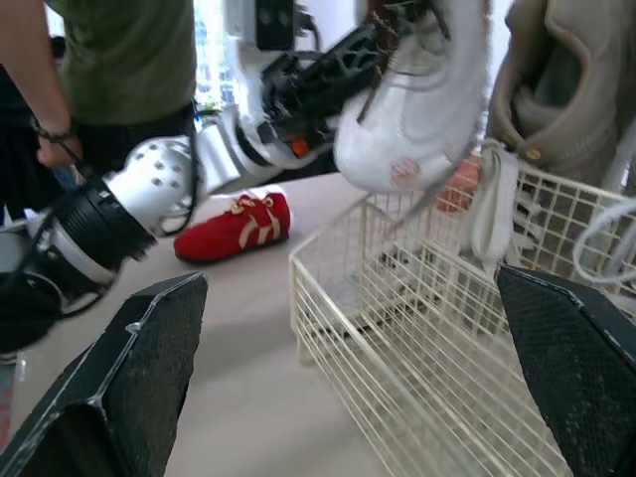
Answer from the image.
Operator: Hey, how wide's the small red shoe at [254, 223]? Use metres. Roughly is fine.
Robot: 0.05m
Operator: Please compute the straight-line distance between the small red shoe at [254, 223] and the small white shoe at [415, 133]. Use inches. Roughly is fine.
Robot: 13in
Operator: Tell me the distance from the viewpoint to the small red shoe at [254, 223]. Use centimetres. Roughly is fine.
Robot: 49cm
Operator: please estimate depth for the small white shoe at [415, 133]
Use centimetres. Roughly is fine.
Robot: 17cm
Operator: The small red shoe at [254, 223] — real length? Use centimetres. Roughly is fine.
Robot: 15cm
